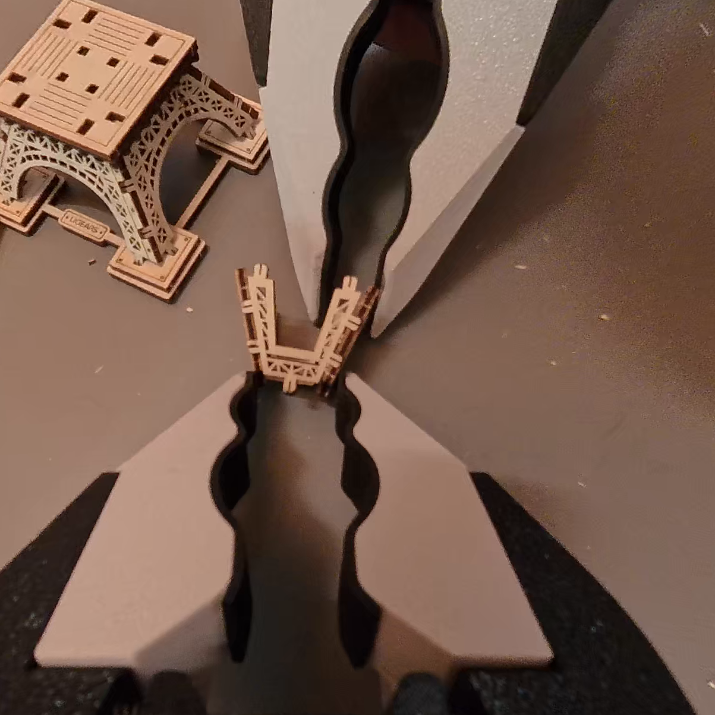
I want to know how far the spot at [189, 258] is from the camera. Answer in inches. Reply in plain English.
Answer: About 6.4 inches from the camera.
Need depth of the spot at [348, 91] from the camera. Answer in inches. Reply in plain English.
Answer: It's 5.5 inches away.
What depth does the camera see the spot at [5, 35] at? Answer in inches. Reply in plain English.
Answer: Roughly 7.8 inches.
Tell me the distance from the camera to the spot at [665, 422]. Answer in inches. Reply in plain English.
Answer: That's 6.3 inches.
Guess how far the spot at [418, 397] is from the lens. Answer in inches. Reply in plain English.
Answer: Roughly 6.1 inches.
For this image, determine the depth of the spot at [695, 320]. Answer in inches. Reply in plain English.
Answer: 6.9 inches from the camera.
